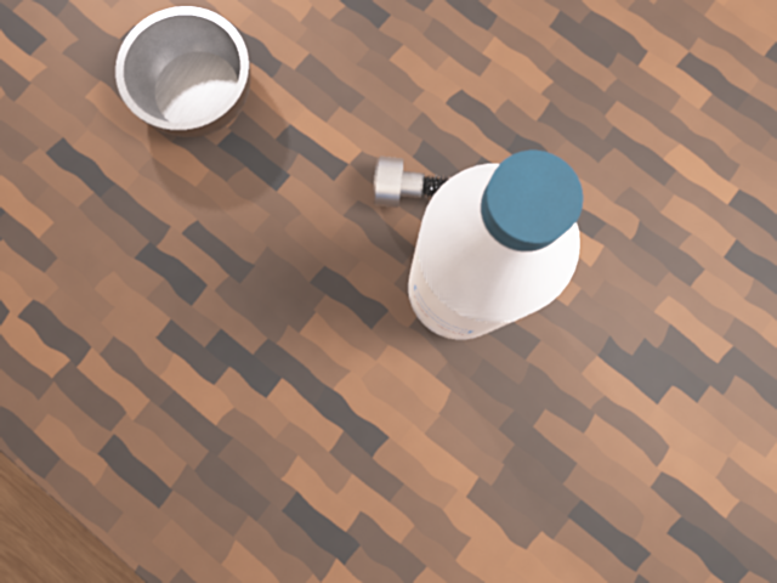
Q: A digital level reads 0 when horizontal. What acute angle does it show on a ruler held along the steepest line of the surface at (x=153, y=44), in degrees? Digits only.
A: 74
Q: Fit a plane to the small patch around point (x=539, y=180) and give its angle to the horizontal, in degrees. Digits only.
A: 0
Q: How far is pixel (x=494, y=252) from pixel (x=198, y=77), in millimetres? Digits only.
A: 272
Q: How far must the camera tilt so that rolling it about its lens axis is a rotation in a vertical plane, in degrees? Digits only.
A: 81
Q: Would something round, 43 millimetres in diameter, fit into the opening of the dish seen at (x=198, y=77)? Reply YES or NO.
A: YES
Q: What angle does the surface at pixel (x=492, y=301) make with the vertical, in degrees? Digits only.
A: 29
